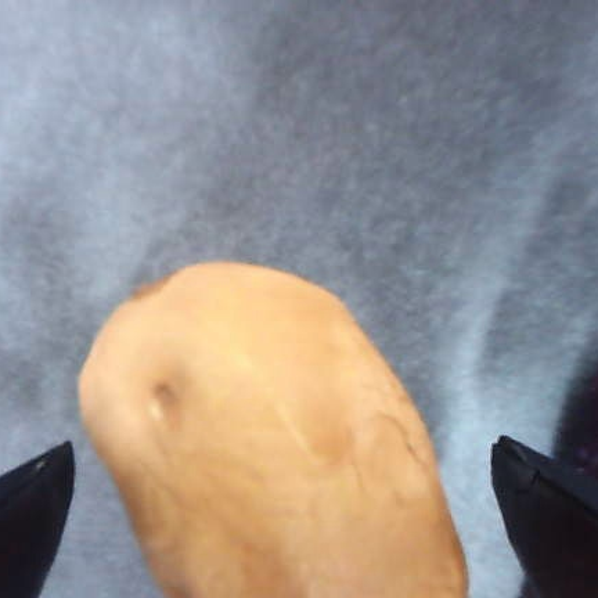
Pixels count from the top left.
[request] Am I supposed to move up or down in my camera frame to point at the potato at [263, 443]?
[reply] up
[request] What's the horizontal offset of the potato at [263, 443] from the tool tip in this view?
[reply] left 0.3 cm
